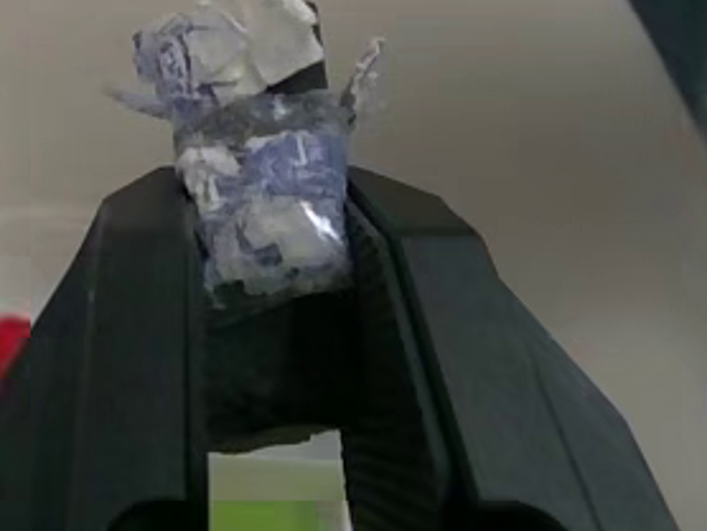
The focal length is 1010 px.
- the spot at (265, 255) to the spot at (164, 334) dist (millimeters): 18
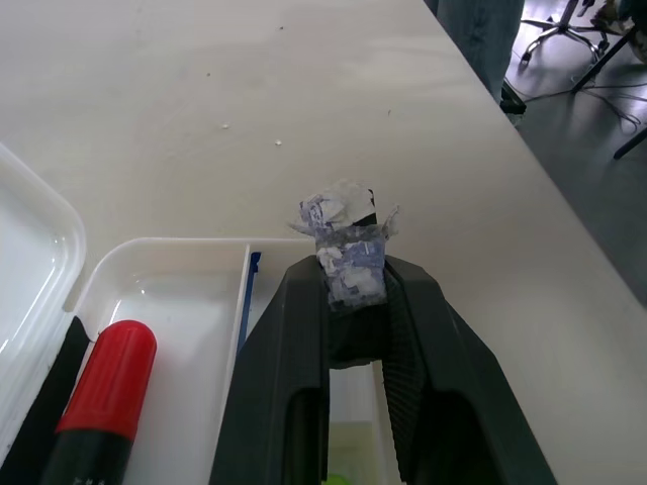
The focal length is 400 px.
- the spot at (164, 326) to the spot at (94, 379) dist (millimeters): 25
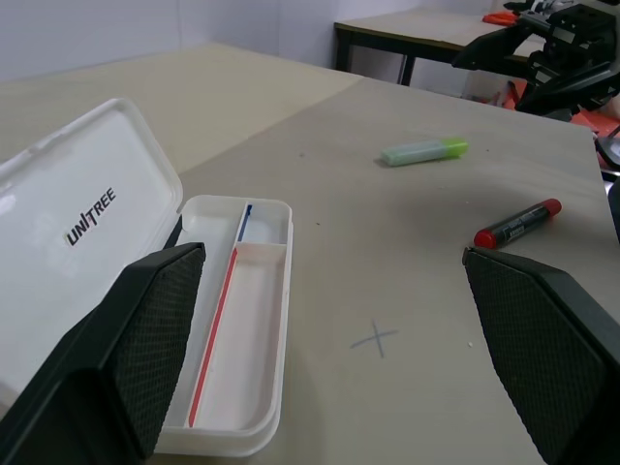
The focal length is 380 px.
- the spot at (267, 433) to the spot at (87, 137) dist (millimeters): 175
